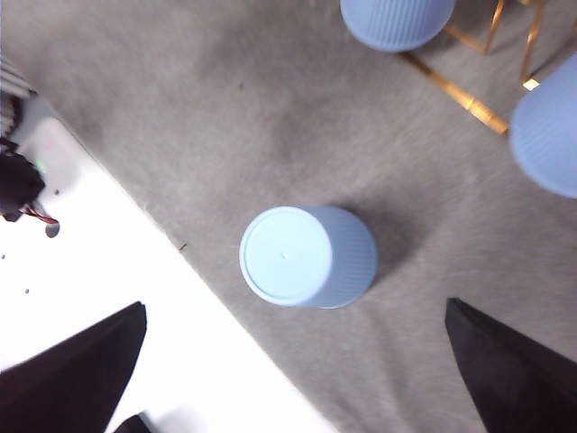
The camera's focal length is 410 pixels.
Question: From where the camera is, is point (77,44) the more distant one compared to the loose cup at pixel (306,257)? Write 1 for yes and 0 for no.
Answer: 1

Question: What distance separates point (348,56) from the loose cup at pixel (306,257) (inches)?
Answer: approximately 8 inches

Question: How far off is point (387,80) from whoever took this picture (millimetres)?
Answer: approximately 337 millimetres

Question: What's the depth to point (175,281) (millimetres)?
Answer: approximately 373 millimetres

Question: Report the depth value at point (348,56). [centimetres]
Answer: approximately 35 centimetres

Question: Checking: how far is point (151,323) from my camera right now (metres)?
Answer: approximately 0.37 metres

